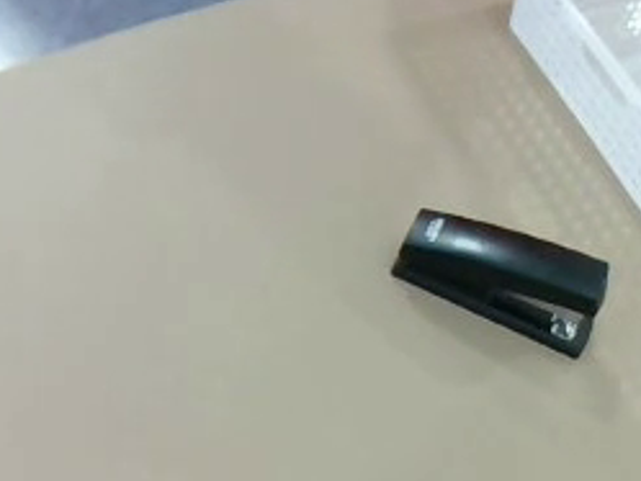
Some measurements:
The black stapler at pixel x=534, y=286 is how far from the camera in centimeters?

49.6

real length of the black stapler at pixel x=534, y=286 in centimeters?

11.0

